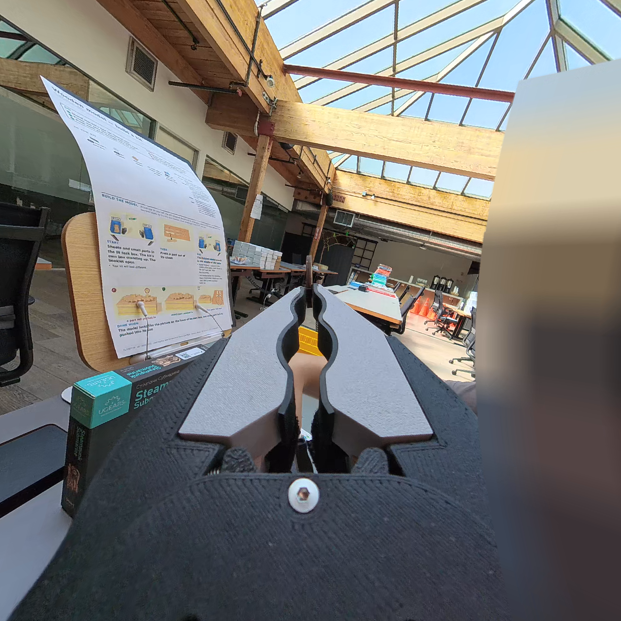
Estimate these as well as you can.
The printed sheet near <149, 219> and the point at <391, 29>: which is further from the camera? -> the point at <391, 29>
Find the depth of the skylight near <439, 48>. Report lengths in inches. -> 178.0 in
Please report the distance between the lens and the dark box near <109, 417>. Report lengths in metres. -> 0.297 m
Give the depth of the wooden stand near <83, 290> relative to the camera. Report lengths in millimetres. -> 358 mm
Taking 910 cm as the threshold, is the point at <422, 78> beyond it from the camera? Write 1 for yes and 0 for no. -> 0
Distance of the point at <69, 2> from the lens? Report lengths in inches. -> 112.3 in
